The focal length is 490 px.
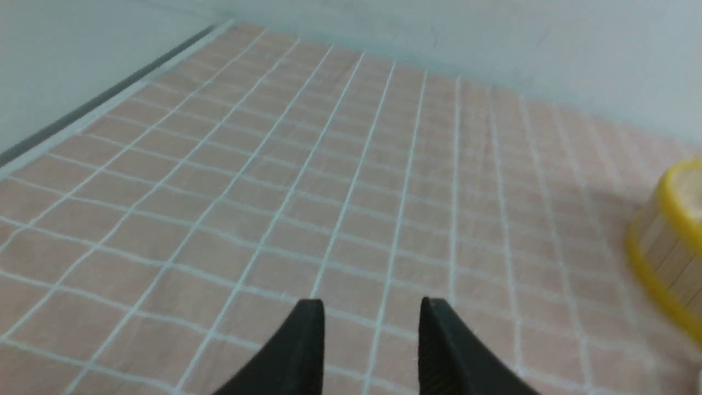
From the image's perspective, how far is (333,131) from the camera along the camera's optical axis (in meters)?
0.520

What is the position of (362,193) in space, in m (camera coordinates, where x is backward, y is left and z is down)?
(-0.437, -0.008, -0.009)

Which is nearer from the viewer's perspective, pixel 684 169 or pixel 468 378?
pixel 468 378

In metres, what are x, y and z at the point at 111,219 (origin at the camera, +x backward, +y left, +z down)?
(-0.344, 0.168, 0.011)

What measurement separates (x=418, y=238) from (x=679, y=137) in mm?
561

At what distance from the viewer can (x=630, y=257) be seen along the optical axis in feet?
1.460

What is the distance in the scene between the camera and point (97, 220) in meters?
0.340

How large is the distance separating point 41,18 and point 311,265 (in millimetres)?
538

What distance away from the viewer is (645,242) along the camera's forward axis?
1.414 ft

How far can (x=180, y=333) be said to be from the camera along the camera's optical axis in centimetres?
28.0

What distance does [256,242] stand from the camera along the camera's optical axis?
0.355 m

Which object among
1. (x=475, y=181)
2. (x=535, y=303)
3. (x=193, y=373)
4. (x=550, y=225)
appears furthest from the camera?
(x=475, y=181)

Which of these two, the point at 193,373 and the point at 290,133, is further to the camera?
the point at 290,133

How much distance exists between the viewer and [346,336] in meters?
0.305

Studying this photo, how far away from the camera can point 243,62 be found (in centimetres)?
62.2

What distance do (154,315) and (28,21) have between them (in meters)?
0.523

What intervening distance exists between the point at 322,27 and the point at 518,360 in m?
0.585

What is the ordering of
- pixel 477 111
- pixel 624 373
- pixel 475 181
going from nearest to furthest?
pixel 624 373 < pixel 475 181 < pixel 477 111

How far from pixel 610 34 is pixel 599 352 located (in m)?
0.519

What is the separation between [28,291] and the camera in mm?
281

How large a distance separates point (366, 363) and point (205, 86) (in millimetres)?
377

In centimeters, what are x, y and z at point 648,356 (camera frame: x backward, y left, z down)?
(-35.2, -20.9, 10.9)

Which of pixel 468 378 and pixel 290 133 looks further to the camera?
pixel 290 133
